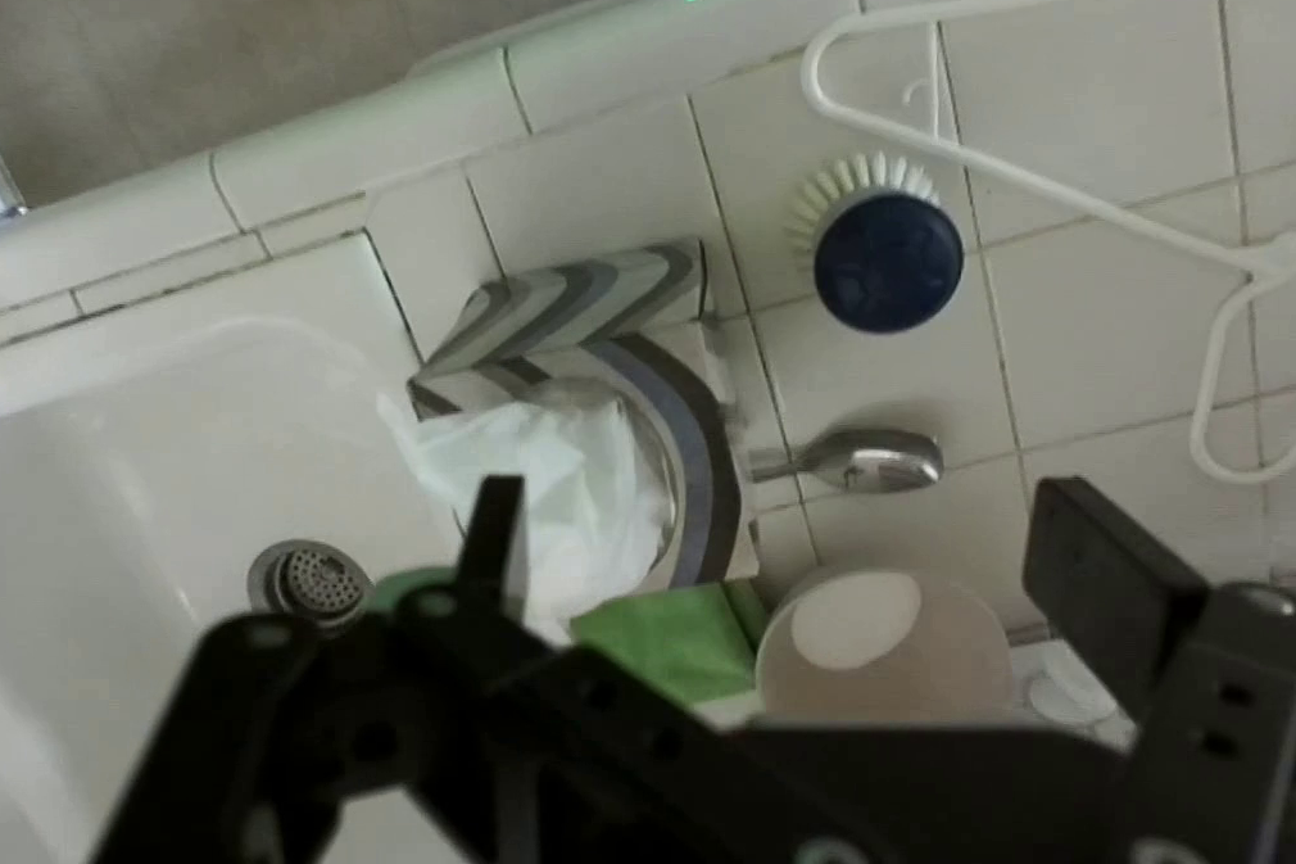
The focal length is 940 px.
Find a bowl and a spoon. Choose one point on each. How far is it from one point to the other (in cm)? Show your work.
Bowl: at (937, 645), depth ≈ 49.8 cm
Spoon: at (871, 460), depth ≈ 46.2 cm
Difference across the image ≈ 11.0 cm
Depth difference = 49.8 - 46.2 = 3.6 cm
Straight-line distance = √(difference across the image² + depth difference²) = √(11.0² + 3.6²) = 11.6 cm
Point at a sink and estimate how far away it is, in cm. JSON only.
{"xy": [103, 493], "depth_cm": 74.6}
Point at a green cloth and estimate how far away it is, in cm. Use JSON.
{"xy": [666, 639], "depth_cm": 51.9}
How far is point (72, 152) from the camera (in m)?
1.463
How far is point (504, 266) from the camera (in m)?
0.467
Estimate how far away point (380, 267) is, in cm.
47.1
